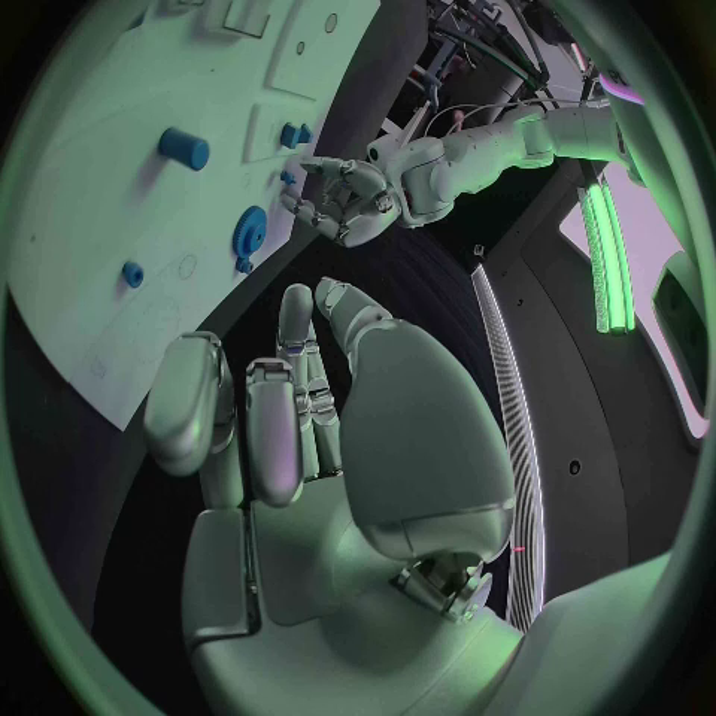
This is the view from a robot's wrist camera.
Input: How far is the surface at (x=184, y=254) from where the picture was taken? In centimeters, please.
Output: About 14.8cm.
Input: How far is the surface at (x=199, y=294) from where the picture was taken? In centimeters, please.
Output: About 20.2cm.
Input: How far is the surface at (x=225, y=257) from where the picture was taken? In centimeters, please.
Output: About 22.3cm.
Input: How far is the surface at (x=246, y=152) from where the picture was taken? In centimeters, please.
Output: About 14.7cm.
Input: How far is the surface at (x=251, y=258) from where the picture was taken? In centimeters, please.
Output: About 29.3cm.
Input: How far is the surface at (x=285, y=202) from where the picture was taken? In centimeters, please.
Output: About 26.9cm.
